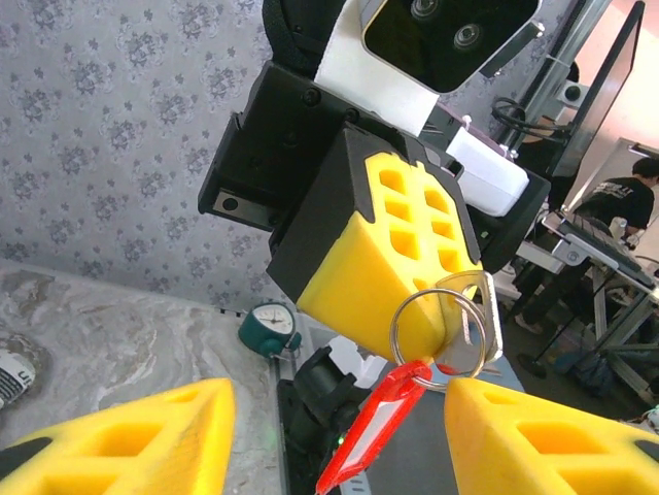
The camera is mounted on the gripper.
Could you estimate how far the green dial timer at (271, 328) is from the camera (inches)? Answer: approx. 25.8 inches
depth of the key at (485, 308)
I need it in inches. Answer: approx. 3.6 inches
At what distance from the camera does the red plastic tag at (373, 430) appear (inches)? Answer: approx. 4.1 inches
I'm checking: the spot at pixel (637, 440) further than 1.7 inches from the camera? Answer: yep
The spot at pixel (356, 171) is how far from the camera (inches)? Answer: approx. 4.6 inches
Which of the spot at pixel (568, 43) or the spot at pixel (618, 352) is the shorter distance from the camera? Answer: the spot at pixel (568, 43)
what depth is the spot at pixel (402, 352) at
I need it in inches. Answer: approx. 4.1 inches
